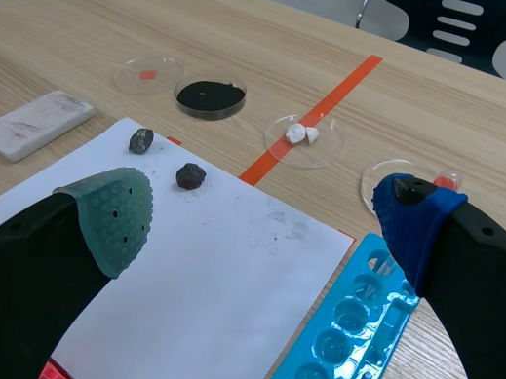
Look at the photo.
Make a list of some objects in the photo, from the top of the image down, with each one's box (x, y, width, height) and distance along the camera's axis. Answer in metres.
- clear petri dish: [112, 56, 72, 39]; 0.506 m
- red piece: [239, 56, 143, 130]; 0.423 m
- red piece: [139, 70, 18, 10]; 0.505 m
- petri dish with black powder: [175, 73, 72, 47]; 0.479 m
- clear petri dish: [264, 115, 80, 54]; 0.437 m
- white chalk piece: [286, 123, 20, 22]; 0.426 m
- white chalk piece: [306, 127, 13, 18]; 0.431 m
- black rock: [129, 129, 25, 25]; 0.397 m
- clear petri dish: [361, 159, 81, 54]; 0.411 m
- black rock: [176, 164, 30, 26]; 0.369 m
- red piece: [433, 175, 25, 17]; 0.404 m

